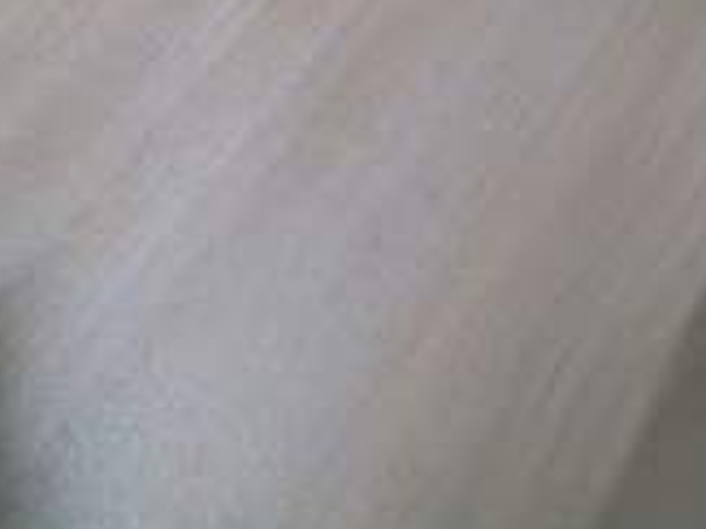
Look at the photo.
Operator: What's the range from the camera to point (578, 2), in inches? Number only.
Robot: 4.9
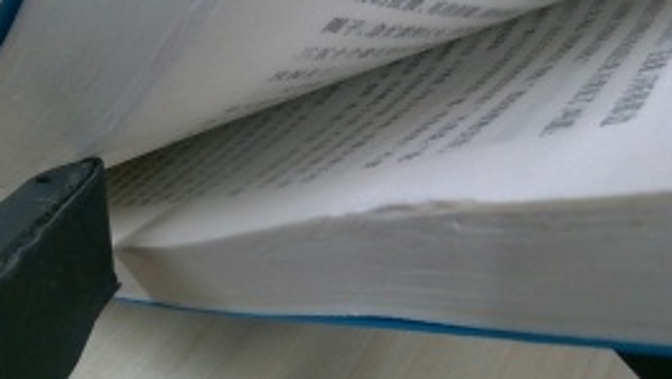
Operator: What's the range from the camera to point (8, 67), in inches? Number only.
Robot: 3.1
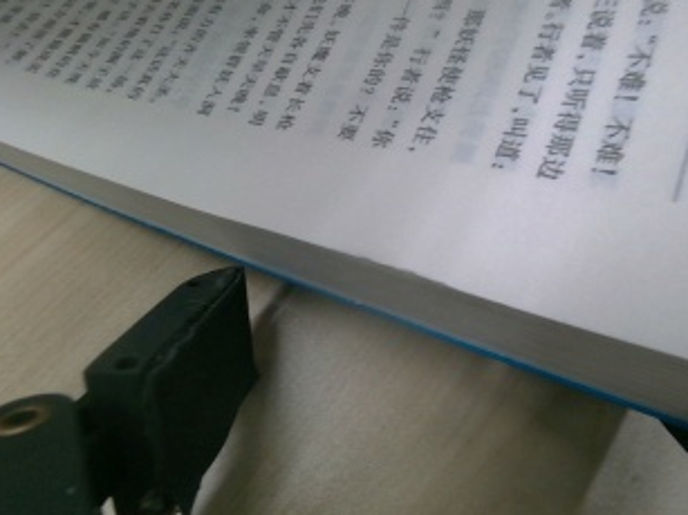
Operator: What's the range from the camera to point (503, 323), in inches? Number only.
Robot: 2.9
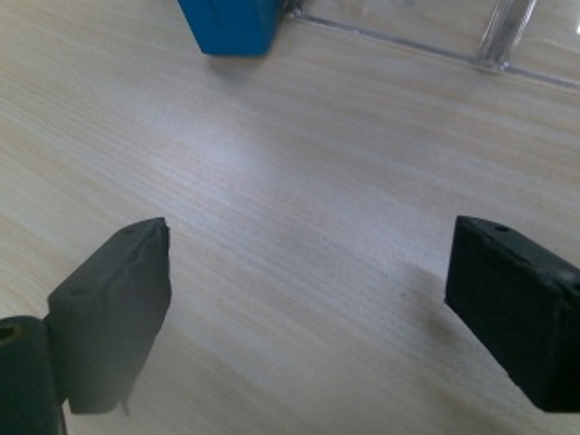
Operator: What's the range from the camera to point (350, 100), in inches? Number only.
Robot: 5.8
